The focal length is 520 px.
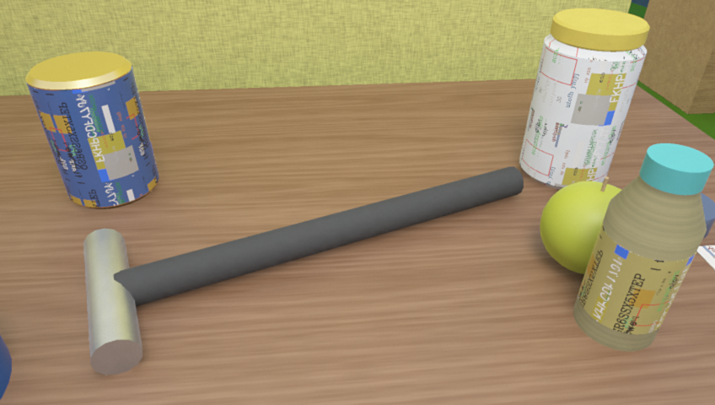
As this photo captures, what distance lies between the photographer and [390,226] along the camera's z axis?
390 mm

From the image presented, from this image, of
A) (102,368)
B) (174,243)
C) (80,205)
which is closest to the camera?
(102,368)

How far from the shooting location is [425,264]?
1.226 ft

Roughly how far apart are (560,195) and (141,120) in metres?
0.326

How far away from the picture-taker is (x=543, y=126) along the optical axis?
1.426 ft

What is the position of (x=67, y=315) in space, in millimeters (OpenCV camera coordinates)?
(-186, 72, 332)

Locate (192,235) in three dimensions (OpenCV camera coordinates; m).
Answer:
(-0.127, 0.026, 0.400)

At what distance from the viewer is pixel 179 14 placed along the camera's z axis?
2.089 feet

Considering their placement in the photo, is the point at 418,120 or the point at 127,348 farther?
the point at 418,120

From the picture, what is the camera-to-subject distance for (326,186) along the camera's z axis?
460 mm

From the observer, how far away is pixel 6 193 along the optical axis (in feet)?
1.468

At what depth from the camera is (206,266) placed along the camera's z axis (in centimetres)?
33.9

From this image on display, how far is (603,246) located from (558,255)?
0.194 ft

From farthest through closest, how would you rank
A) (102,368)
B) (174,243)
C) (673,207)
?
(174,243)
(102,368)
(673,207)

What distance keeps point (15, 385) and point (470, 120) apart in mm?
465

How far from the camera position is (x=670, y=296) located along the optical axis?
0.944 feet

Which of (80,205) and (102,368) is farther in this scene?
(80,205)

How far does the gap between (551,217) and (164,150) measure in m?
0.365

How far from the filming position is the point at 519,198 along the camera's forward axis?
444 mm

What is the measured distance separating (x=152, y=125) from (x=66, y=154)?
0.550 feet

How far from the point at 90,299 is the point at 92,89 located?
155mm

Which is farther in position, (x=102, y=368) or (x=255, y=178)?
(x=255, y=178)

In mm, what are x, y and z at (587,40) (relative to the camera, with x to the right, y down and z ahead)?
(170, -120, 384)
